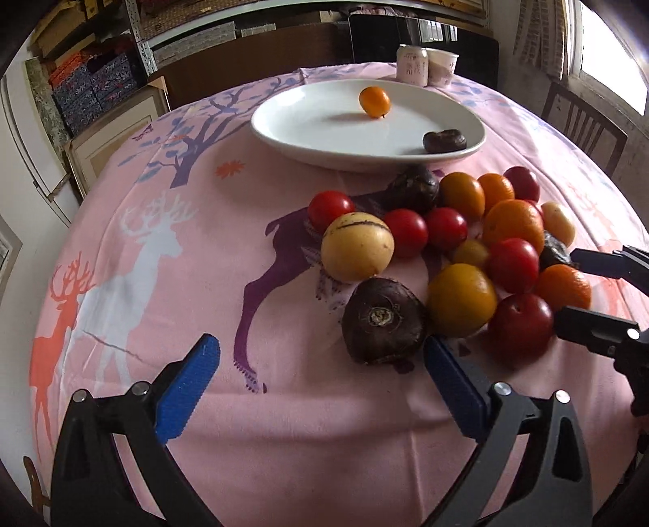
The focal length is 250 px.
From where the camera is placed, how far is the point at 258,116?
23.1 centimetres

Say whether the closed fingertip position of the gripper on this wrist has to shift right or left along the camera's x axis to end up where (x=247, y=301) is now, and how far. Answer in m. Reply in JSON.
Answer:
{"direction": "left", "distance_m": 0.044}

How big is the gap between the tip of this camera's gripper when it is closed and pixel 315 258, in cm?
5.0

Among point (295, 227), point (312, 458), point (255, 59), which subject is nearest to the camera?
point (312, 458)

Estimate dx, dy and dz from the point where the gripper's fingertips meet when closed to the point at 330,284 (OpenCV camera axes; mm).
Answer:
(6, -25, 17)

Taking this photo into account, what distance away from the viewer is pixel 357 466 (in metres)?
0.09

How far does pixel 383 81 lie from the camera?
0.29 m

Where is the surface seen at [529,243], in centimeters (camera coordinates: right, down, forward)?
(12.2, -1.4, 10.8)

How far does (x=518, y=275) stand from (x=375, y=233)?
78 mm

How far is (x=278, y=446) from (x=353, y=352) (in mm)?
60

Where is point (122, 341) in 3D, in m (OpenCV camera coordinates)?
(-0.142, 0.053, 0.130)

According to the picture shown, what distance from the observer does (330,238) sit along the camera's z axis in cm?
12.7

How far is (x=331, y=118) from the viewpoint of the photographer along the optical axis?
0.27 meters

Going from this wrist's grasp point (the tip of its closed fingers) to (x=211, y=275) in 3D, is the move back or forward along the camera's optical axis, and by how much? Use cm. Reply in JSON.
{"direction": "forward", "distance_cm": 2.9}

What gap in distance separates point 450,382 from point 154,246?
0.744 feet

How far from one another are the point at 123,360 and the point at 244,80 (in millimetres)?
1181

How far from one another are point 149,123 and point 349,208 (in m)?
0.62

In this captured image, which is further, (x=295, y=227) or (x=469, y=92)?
(x=469, y=92)

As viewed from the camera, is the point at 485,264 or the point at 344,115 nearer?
the point at 485,264

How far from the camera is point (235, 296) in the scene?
0.487 feet

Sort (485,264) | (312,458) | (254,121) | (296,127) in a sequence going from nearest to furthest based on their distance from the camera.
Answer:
(312,458) → (485,264) → (254,121) → (296,127)

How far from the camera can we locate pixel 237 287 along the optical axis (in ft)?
0.50

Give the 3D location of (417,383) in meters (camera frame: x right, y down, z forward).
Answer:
(0.048, 0.058, 0.108)

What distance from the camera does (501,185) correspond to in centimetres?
14.5

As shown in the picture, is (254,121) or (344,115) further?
(344,115)

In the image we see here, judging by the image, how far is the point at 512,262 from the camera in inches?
3.76

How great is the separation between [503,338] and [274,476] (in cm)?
12.8
